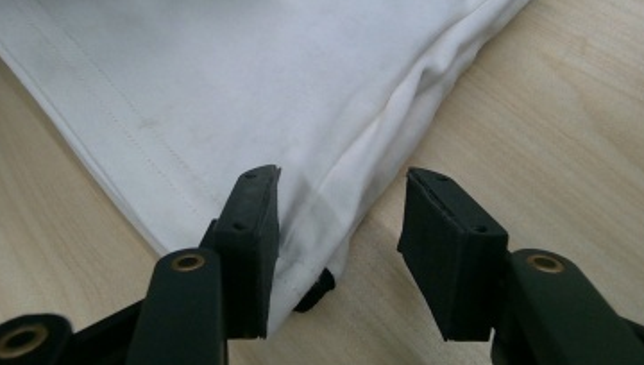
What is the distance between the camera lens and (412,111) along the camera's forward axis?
118mm

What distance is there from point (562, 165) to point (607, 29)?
6.7cm

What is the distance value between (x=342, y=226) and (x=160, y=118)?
8.3 centimetres

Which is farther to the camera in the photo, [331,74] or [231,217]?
[331,74]

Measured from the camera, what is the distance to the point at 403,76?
126 mm

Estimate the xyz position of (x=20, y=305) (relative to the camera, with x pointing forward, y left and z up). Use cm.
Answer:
(12.1, 9.7, -3.9)

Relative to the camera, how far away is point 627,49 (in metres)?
0.150

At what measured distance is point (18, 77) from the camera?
155 mm

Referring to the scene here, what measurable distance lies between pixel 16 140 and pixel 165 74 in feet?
0.211

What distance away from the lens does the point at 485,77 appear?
14.8cm

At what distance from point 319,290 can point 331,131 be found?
4.8cm

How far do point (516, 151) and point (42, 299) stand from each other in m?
0.163

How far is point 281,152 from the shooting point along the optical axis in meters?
0.118

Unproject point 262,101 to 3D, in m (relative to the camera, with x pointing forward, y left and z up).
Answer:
(0.135, 0.021, 0.029)

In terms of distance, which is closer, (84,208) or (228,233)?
(228,233)

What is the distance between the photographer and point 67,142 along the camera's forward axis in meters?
0.140

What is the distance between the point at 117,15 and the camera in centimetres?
16.7

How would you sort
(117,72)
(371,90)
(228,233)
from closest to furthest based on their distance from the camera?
(228,233), (371,90), (117,72)

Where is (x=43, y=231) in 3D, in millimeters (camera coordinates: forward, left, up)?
(131, 97, -17)

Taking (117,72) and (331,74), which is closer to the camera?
(331,74)

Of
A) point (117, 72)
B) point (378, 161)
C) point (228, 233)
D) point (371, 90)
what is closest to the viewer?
point (228, 233)

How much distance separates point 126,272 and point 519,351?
0.112m

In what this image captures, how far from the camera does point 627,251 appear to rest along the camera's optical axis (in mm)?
119
